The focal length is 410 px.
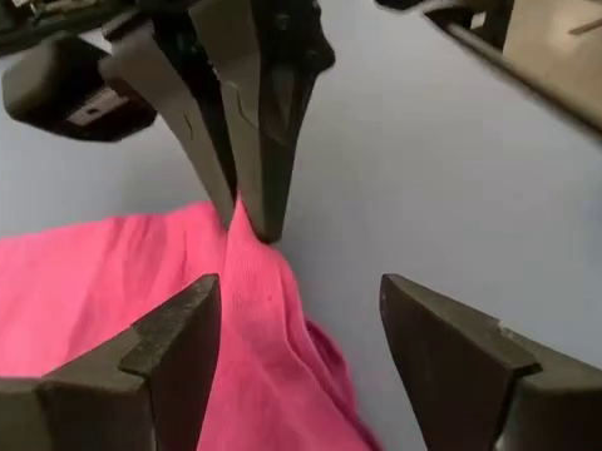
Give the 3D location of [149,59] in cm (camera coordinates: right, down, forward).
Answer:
(-5.4, -5.9, 14.0)

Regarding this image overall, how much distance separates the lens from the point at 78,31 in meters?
0.439

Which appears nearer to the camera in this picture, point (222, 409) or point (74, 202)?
point (222, 409)

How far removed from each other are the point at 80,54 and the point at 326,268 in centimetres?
13.5

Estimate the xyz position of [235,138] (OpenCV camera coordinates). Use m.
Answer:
(-0.024, -0.031, 0.144)

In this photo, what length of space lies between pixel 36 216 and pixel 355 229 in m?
0.185

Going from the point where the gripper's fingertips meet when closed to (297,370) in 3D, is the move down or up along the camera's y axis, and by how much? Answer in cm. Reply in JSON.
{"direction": "down", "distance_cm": 2.7}

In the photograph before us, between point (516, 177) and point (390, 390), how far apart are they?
0.385 feet

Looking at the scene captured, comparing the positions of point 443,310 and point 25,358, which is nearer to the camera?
point 443,310

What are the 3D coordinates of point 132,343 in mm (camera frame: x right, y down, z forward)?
(-28, 20, 65)

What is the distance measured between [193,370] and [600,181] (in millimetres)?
185

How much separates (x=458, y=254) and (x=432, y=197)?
0.035 meters

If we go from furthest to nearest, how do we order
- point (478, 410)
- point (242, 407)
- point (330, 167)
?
point (330, 167)
point (242, 407)
point (478, 410)

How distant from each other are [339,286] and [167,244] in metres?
0.085

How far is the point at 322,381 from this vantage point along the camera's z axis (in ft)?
0.433

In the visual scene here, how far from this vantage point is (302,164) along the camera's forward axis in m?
0.222

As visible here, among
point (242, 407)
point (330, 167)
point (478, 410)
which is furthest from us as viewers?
point (330, 167)

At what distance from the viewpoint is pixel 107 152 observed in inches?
10.39

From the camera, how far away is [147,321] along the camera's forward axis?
0.245 feet

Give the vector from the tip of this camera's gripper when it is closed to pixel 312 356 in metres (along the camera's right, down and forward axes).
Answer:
(0.003, 0.023, 0.026)

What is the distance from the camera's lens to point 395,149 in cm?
21.9

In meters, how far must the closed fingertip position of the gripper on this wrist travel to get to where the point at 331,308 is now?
0.048

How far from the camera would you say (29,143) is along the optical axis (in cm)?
29.3

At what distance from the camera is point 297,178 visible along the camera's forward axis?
0.704 ft

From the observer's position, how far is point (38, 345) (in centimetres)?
15.7

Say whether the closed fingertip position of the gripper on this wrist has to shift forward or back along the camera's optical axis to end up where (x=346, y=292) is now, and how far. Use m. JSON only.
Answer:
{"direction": "forward", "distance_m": 0.049}
